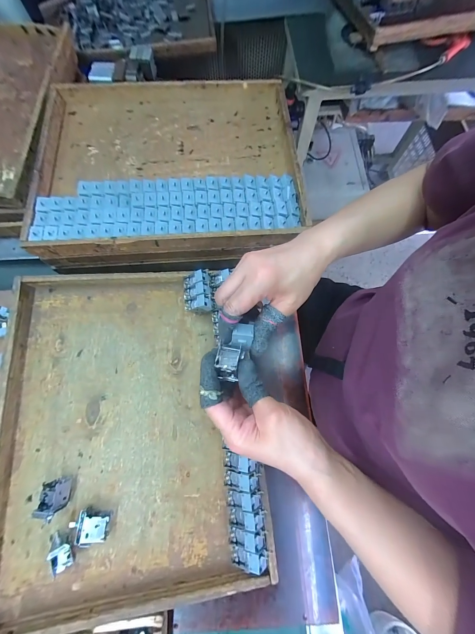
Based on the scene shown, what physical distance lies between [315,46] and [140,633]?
4.311 feet

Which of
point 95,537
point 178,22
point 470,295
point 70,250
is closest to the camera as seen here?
point 470,295

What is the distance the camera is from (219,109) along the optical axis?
21.90 inches

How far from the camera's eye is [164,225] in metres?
0.44

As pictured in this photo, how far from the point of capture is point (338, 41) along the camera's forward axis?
2.178 ft

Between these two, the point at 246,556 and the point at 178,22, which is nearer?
the point at 246,556

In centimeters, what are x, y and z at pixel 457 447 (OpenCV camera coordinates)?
(15.0, 8.9, 17.0)

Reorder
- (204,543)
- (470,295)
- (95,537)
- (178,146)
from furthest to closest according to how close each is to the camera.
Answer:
1. (178,146)
2. (204,543)
3. (95,537)
4. (470,295)

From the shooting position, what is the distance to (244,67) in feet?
3.40

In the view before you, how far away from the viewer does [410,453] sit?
7.90 inches

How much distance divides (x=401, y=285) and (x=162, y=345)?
0.38 meters

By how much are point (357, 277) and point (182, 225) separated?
0.39m

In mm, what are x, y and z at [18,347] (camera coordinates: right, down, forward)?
(-360, 51, 410)

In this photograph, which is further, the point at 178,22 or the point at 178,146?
the point at 178,22

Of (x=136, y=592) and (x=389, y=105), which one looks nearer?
(x=136, y=592)

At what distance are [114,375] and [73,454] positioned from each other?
5.05 inches

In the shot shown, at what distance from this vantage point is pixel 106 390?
42.1 cm

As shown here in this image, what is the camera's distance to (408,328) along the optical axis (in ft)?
0.74

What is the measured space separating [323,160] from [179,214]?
0.94 m

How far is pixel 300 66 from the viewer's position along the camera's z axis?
68.5 centimetres

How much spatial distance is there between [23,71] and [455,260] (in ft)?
3.08

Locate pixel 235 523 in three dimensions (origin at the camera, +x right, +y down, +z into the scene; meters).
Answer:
(-0.002, 0.306, 0.368)

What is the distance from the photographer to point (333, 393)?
38.1 cm
